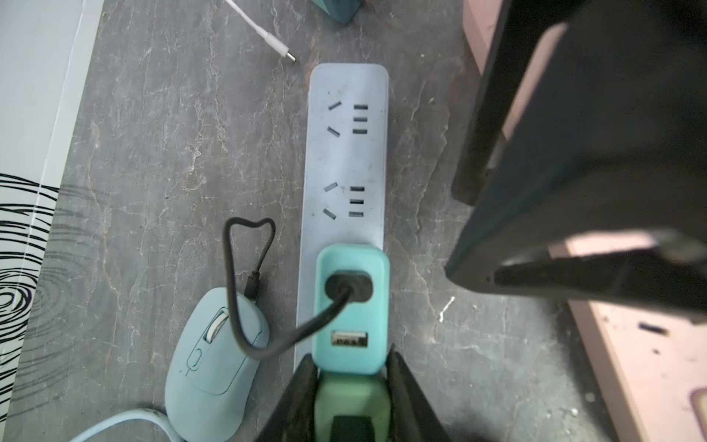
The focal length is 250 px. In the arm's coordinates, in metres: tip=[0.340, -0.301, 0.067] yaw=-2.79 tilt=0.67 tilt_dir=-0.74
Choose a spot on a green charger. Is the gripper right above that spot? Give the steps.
Green charger: pixel (351, 398)
Where the gripper would land: (351, 362)
Gap right in the image ≈ 0.009 m
Gap up in the image ≈ 0.001 m
Image right, in the arm's axes = (cos(yaw), sin(yaw)) = (cos(-2.79), sin(-2.79)) = (-0.939, -0.344)
Image up, in the arm's axes = (-sin(yaw), cos(yaw)) = (0.344, -0.939)
Move = gap right · image right + gap up · image up = 0.009 · (-0.939, -0.344) + 0.001 · (0.344, -0.939) = (-0.008, -0.004) m
Goal = tip + move = (0.340, -0.301) + (-0.008, -0.004) = (0.332, -0.305) m
Length of the move = √((-0.008)² + (-0.004)²) = 0.009 m
Lined up (within 0.02 m)? 0.009 < 0.02, so yes
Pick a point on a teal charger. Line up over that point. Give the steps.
Teal charger: pixel (350, 306)
Where the gripper would land: (351, 362)
Gap right in the image ≈ 0.008 m
Gap up in the image ≈ 0.025 m
Image right, in the arm's axes = (cos(yaw), sin(yaw)) = (cos(-2.79), sin(-2.79)) = (-0.939, -0.344)
Image up, in the arm's axes = (-sin(yaw), cos(yaw)) = (0.344, -0.939)
Move = gap right · image right + gap up · image up = 0.008 · (-0.939, -0.344) + 0.025 · (0.344, -0.939) = (0.001, -0.026) m
Goal = tip + move = (0.340, -0.301) + (0.001, -0.026) = (0.341, -0.327) m
Length of the move = √(0.001² + (-0.026)²) = 0.026 m
Already lined up (within 0.02 m)? 0.026 ≥ 0.02, so no
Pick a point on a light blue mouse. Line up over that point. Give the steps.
Light blue mouse: pixel (213, 367)
Where the gripper would land: (351, 362)
Gap right in the image ≈ -0.105 m
Gap up in the image ≈ -0.027 m
Image right, in the arm's axes = (cos(yaw), sin(yaw)) = (cos(-2.79), sin(-2.79)) = (-0.939, -0.344)
Image up, in the arm's axes = (-sin(yaw), cos(yaw)) = (0.344, -0.939)
Move = gap right · image right + gap up · image up = -0.105 · (-0.939, -0.344) + (-0.027) · (0.344, -0.939) = (0.089, 0.061) m
Goal = tip + move = (0.340, -0.301) + (0.089, 0.061) = (0.429, -0.240) m
Length of the move = √(0.089² + 0.061²) = 0.108 m
Already lined up (within 0.02 m)? 0.108 ≥ 0.02, so no
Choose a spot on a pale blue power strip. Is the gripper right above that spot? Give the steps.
Pale blue power strip: pixel (346, 152)
Where the gripper would land: (351, 362)
Gap right in the image ≈ -0.010 m
Gap up in the image ≈ 0.087 m
Image right, in the arm's axes = (cos(yaw), sin(yaw)) = (cos(-2.79), sin(-2.79)) = (-0.939, -0.344)
Image up, in the arm's axes = (-sin(yaw), cos(yaw)) = (0.344, -0.939)
Move = gap right · image right + gap up · image up = -0.010 · (-0.939, -0.344) + 0.087 · (0.344, -0.939) = (0.039, -0.078) m
Goal = tip + move = (0.340, -0.301) + (0.039, -0.078) = (0.379, -0.379) m
Length of the move = √(0.039² + (-0.078)²) = 0.087 m
Lined up (within 0.02 m)? 0.087 ≥ 0.02, so no
